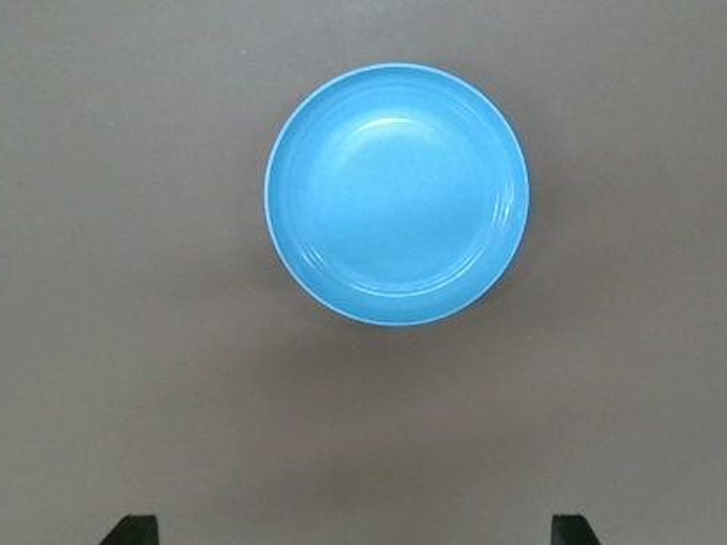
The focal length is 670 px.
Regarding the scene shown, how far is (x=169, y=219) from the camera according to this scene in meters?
0.529

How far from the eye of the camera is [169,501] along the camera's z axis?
1.944ft

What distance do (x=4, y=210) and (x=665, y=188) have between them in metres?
0.519

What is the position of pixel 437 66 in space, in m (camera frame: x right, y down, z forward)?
(0.056, -0.154, 0.496)

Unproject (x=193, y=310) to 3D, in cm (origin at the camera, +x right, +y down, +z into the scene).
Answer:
(-13.7, 3.1, 54.8)

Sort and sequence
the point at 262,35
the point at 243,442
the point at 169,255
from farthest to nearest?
the point at 243,442 → the point at 169,255 → the point at 262,35

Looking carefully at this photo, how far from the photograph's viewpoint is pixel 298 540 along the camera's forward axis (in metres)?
0.602

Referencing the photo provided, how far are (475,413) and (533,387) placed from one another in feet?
0.179

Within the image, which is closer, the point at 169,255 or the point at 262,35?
the point at 262,35

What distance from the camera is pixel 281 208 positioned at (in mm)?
507

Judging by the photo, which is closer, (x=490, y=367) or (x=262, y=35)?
(x=262, y=35)

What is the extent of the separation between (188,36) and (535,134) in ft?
0.883

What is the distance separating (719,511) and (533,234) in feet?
1.054

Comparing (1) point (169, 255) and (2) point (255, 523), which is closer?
(1) point (169, 255)

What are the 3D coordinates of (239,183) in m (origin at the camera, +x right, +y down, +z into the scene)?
(-0.095, -0.069, 0.521)

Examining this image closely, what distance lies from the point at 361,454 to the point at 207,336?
0.549ft

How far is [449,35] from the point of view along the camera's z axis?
1.609 ft

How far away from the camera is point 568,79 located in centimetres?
49.7

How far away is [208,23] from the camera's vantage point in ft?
1.612

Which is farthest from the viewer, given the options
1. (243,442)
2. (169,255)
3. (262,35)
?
(243,442)

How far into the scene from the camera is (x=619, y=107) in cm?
50.1

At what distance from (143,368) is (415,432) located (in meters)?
0.234

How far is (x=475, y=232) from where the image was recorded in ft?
1.698
